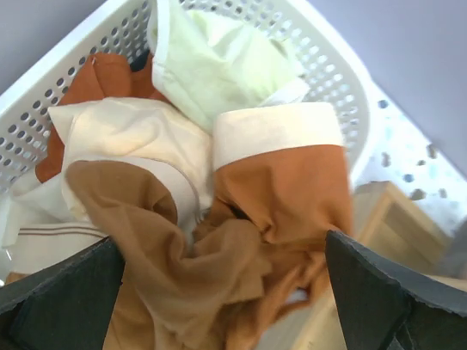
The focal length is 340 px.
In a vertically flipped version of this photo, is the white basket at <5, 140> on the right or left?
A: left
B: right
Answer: A
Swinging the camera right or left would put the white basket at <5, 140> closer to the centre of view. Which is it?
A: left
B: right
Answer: A
